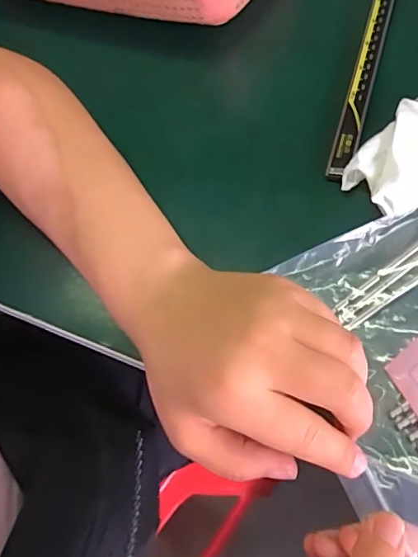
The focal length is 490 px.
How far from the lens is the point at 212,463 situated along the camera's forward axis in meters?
0.234

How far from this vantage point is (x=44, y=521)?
0.352 meters

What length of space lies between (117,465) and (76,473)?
26mm

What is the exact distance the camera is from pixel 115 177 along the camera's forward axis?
28.4cm

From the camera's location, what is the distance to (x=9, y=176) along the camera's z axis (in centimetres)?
29.8

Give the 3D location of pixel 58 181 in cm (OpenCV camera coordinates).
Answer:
(-7.7, -5.5, 27.6)

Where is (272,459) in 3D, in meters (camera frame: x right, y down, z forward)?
(0.032, 0.079, 0.232)

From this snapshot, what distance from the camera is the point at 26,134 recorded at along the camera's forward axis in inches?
11.37

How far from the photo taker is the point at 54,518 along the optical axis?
0.352m

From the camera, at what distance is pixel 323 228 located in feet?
0.964

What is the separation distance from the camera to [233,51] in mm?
372

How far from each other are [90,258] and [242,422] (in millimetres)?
117

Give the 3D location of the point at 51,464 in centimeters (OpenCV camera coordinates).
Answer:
(-9.7, 11.6, 36.6)

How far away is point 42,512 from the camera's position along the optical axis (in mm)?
354

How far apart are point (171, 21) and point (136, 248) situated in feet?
0.710
